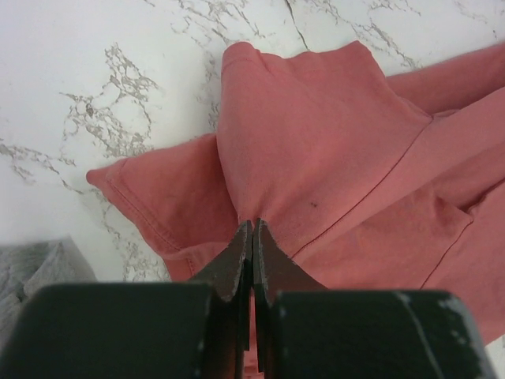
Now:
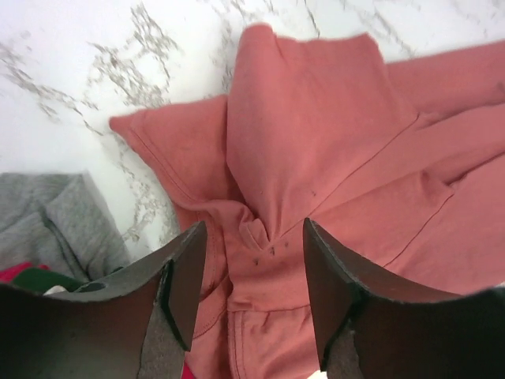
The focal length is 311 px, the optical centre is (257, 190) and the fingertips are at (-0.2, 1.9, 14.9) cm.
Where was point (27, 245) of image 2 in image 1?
[4, 331]
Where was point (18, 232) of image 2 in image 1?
out of view
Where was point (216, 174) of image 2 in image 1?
[207, 221]
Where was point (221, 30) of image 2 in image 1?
[203, 63]
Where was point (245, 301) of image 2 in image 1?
[249, 364]
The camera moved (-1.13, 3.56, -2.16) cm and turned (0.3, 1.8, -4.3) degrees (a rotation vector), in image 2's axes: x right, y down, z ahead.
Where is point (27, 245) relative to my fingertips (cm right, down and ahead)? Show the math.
In image 1: (4, 331)
Lens distortion: small
With the camera's turn undone = (4, 331) rotated by (-0.3, -1.8, 4.3) degrees = (-24, 317)
Shift in y = 317 - 245 = 72 px
Pixels from centre = 317 - 190 = 127 px
Depth = (focal length · move down - pixels from centre · move ahead) / shift = (311 · 3.56 - 127 · (-2.16)) / 72 = (1107.16 - (-274.32)) / 72 = 1381.48 / 72 = 19.2 cm
Right of the camera ≈ -14.4 cm
Down from the camera ≈ 3.4 cm
From the fingertips = (right, down, depth) - fingertips = (-14.4, 3.4, 19.2) - (-0.2, 1.9, 14.9) = (-14.2, 1.5, 4.3) cm
Would closing now pinch that exact spot? no
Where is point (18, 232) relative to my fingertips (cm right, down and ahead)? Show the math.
In image 1: out of view, so can't triangulate
Depth by eye ≈ 18.8 cm
Right of the camera ≈ -14.7 cm
Down from the camera ≈ 2.6 cm
From the fingertips = (right, down, depth) - fingertips = (-14.7, 2.6, 18.8) - (-0.2, 1.9, 14.9) = (-14.5, 0.7, 3.9) cm
Would closing now pinch that exact spot? no
